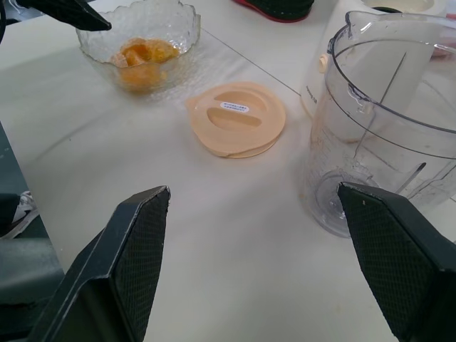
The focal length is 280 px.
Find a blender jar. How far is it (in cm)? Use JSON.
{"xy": [383, 133], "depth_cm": 16.3}
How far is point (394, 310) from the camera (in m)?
0.069
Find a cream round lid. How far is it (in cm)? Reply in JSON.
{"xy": [238, 117], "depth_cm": 37.4}
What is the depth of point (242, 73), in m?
0.470
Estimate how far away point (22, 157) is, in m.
0.361
